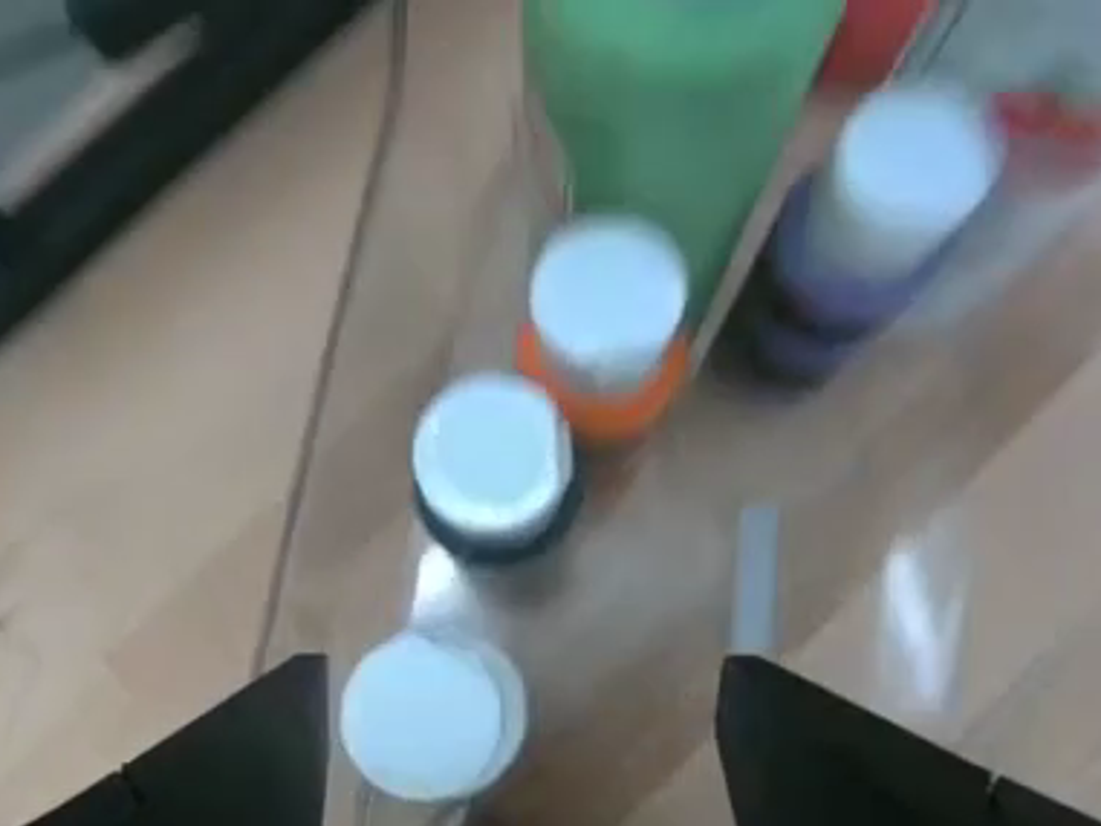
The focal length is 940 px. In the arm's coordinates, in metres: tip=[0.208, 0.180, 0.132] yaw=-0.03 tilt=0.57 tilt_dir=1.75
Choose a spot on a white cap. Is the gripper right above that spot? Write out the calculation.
White cap: pixel (432, 711)
Going straight down, the gripper lands at: (572, 710)
Error right in the image ~ -0.021 m
Error up in the image ~ -0.002 m
Image right, in the arm's axes = (cos(yaw), sin(yaw)) = (cos(-0.03), sin(-0.03)) = (1.000, -0.030)
Image up, in the arm's axes = (-sin(yaw), cos(yaw)) = (0.030, 1.000)
Move = error right * image right + error up * image up = -0.021 * (1.000, -0.030) + (-0.002) * (0.030, 1.000) = (-0.021, -0.001) m
Target = tip + move = (0.208, 0.180) + (-0.021, -0.001) = (0.187, 0.179) m
Distance to move = sqrt((-0.021)**2 + (-0.001)**2) = 0.021 m
Lined up (within 0.02 m)? 0.021 >= 0.02, so no
